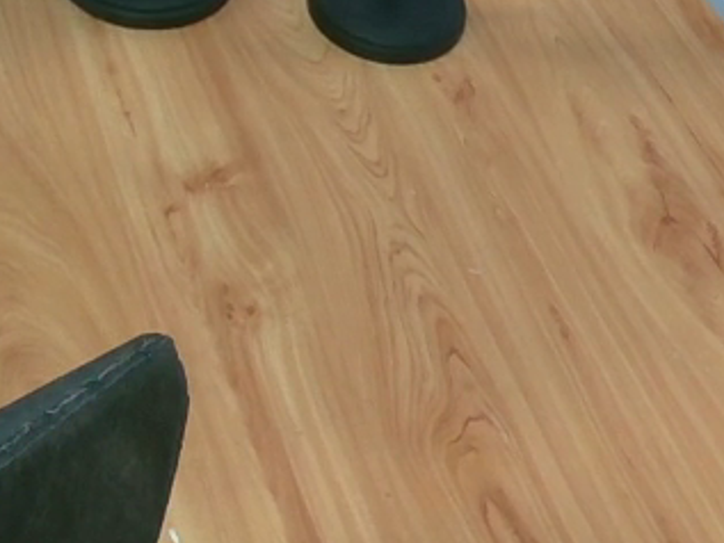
(1) does the camera sit more than 100 centimeters from the surface at (407, 213)
(yes/no)
Solution: no
(2) Does the surface at (485, 183) or the surface at (124, 489) sit farther from the camera?
Solution: surface at (485, 183)
(3) Estimate the distance between the camera and the surface at (186, 215). (Unit: centimetres) Leave out the unit.
Solution: 55.9
